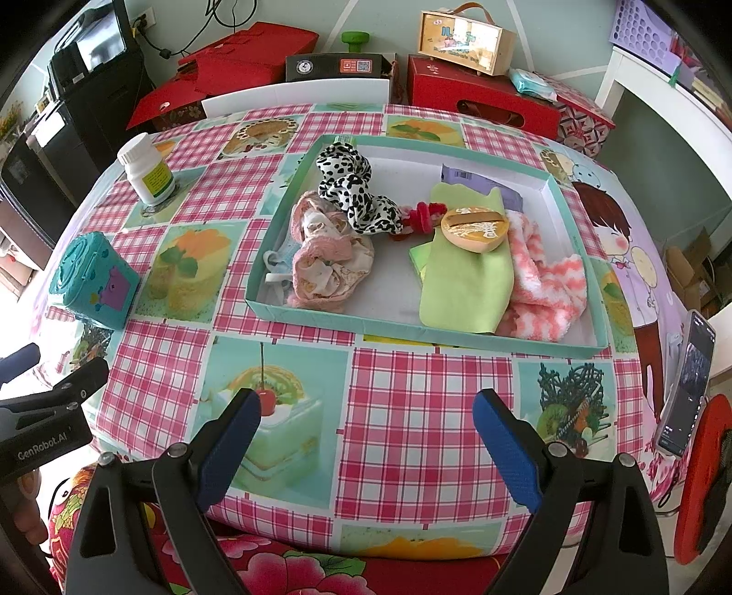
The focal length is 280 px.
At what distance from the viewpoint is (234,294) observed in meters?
0.22

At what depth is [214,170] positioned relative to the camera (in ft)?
1.01

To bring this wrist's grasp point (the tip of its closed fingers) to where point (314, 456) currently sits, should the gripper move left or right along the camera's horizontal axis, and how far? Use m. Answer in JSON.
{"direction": "left", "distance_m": 0.034}

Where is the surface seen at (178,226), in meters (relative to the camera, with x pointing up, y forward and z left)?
(0.102, 0.261, 0.215)

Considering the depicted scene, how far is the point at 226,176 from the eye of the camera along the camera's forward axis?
0.30 m

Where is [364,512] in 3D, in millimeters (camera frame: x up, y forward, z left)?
(-127, 148, 0)

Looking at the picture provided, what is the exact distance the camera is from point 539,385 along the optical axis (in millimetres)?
181

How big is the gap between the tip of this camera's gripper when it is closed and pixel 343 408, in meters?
0.06

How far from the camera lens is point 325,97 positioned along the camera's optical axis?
40.0cm

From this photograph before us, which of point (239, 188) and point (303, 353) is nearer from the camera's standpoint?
point (303, 353)

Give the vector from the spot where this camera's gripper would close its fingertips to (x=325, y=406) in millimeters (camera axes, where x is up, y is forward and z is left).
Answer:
(-25, 52, 28)

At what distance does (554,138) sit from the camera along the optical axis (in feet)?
1.33

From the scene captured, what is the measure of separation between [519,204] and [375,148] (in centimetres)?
17.1

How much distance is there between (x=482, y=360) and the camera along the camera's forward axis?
0.19 metres

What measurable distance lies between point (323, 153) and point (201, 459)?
214mm

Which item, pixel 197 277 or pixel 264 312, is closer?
pixel 264 312

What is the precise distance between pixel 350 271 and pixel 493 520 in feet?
0.68

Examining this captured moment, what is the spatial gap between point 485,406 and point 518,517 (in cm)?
13.4

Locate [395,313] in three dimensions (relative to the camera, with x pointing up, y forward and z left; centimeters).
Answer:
(0.1, 20.8, -2.2)

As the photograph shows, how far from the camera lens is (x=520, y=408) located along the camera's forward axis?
175mm

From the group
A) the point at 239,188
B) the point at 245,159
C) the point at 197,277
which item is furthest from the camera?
the point at 245,159

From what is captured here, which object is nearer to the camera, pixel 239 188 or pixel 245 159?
pixel 239 188

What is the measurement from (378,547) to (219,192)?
1.248ft

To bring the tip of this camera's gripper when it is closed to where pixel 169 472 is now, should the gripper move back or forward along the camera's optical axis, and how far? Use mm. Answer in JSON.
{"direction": "back", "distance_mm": 75}

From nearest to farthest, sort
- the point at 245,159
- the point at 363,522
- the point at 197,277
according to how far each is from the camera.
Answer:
the point at 363,522 → the point at 197,277 → the point at 245,159

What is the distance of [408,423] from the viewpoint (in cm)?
17.6

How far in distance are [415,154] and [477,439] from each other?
11.55 inches
